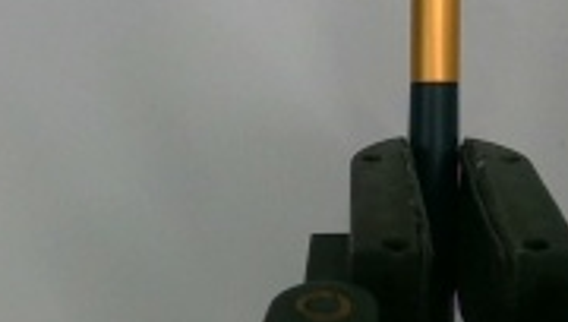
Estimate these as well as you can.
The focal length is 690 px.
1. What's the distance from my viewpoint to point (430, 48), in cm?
About 8.7 centimetres from the camera.
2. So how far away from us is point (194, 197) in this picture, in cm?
Looks like 14.5 centimetres.
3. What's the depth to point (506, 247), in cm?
Approximately 7.3 centimetres.
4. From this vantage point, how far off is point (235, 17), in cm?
Approximately 14.8 centimetres.
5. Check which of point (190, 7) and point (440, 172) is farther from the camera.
Point (190, 7) is the more distant one.
